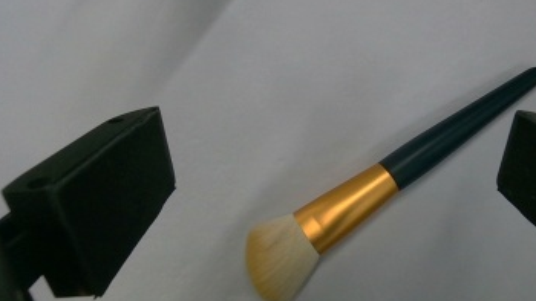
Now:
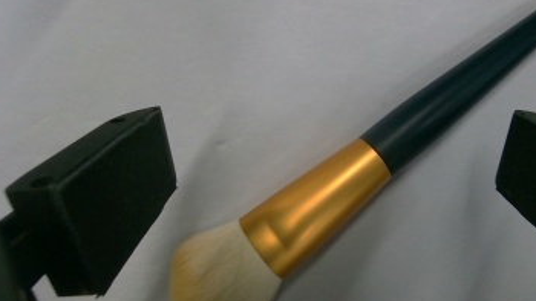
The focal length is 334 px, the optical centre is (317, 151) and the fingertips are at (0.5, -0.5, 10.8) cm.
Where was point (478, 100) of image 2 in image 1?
[466, 139]
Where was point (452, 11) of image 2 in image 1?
[450, 75]
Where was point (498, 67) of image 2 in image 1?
[481, 118]
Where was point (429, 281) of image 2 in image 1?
[426, 270]
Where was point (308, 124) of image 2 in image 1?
[342, 151]
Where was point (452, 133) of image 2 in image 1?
[447, 163]
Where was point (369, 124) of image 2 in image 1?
[386, 153]
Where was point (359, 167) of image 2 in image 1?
[377, 182]
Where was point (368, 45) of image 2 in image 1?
[387, 96]
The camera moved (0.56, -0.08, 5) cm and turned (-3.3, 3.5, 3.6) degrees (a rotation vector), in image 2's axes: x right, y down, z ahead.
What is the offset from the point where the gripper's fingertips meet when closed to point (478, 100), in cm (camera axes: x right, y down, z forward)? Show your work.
In image 1: (466, 139)
Lens distortion: small
Without the rotation = (466, 139) rotated by (3.3, -3.5, -3.6) degrees = (441, 112)
Parallax in x = 441 - 478 = -37 px
Pixels from centre = 441 - 317 = 124 px
Depth = (focal length * move right - pixels from centre * move ahead) / parallax = (334 * 0.56 - 124 * 5) / (-37) = (187.04 - 620) / (-37) = -432.96 / (-37) = 11.7 cm
Right of the camera = (x - centre x) * depth / focal length = (478 - 317) * 11.7 / 334 = 5.6 cm
Down from the camera = (y - centre y) * depth / focal length = (100 - 151) * 11.7 / 334 = -1.8 cm
From the fingertips = (right, down, depth) - fingertips = (5.6, -1.8, 11.7) - (0.5, -0.5, 10.8) = (5.1, -1.3, 0.9) cm
Between the fingers? no
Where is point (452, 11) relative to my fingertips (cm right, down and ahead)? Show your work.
In image 1: (450, 75)
Lens distortion: small
Without the rotation = (450, 75) rotated by (3.3, -3.5, -3.6) degrees = (423, 49)
Parallax in y = 49 - 11 = 38 px
Pixels from centre = 49 - 151 = -102 px
Depth = (focal length * move down - pixels from centre * move ahead) / parallax = (334 * (-0.08) - (-102) * 5) / 38 = (-26.72 - (-510)) / 38 = 483.28 / 38 = 12.7 cm
Right of the camera = (x - centre x) * depth / focal length = (452 - 317) * 12.7 / 334 = 5.1 cm
Down from the camera = (y - centre y) * depth / focal length = (11 - 151) * 12.7 / 334 = -5.3 cm
From the fingertips = (right, down, depth) - fingertips = (5.1, -5.3, 12.7) - (0.5, -0.5, 10.8) = (4.6, -4.8, 1.9) cm
Between the fingers? no
